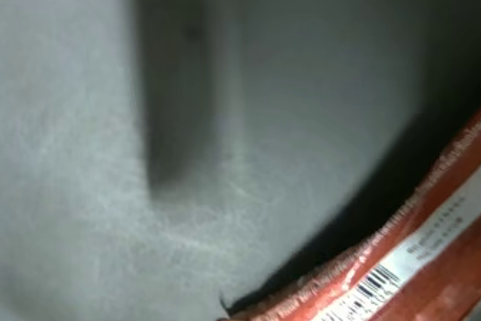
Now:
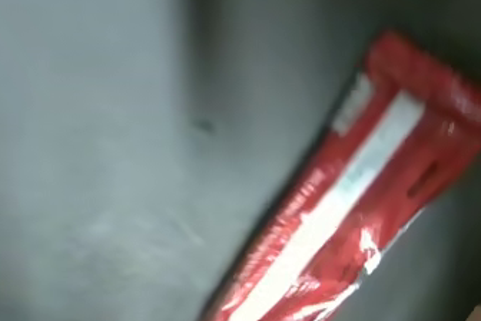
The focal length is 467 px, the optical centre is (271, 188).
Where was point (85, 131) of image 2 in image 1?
[14, 15]
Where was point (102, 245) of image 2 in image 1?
[43, 178]
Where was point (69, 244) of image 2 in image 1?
[0, 173]
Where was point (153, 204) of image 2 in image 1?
[110, 128]
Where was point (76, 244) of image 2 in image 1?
[9, 174]
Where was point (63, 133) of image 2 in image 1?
out of view
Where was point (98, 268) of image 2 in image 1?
[38, 208]
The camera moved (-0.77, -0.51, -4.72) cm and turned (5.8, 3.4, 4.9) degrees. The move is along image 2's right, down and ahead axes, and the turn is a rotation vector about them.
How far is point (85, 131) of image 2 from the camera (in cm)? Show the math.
Match in image 1: (14, 15)
Lens distortion: small
With the camera's turn undone = (14, 15) rotated by (-5.8, -3.4, -4.9) degrees = (-27, 85)
Disparity in x = -27 - 85 = -112 px
Pixels from centre = -27 - 271 = -298 px
Depth = (focal length * move right - pixels from centre * move ahead) / disparity = (467 * (-0.77) - (-298) * (-4.72)) / (-112) = (-359.59 - 1406.56) / (-112) = -1766.15 / (-112) = 15.8 cm
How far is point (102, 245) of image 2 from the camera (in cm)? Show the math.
Match in image 1: (43, 178)
Lens distortion: small
With the camera's turn undone = (43, 178) rotated by (-5.8, -3.4, -4.9) degrees = (8, 247)
Disparity in x = 8 - 102 = -94 px
Pixels from centre = 8 - 271 = -263 px
Depth = (focal length * move right - pixels from centre * move ahead) / disparity = (467 * (-0.77) - (-263) * (-4.72)) / (-94) = (-359.59 - 1241.36) / (-94) = -1600.95 / (-94) = 17.0 cm
